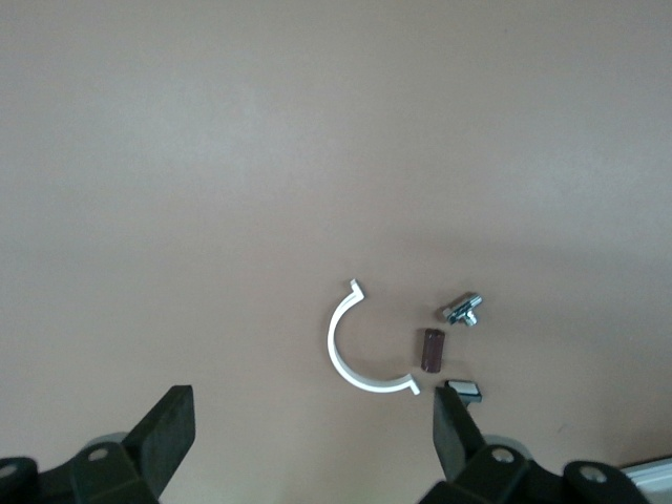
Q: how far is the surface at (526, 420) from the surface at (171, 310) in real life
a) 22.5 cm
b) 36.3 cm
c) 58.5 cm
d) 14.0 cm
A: c
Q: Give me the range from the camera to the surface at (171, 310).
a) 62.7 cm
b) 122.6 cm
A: a
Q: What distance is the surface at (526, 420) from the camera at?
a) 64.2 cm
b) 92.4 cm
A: a
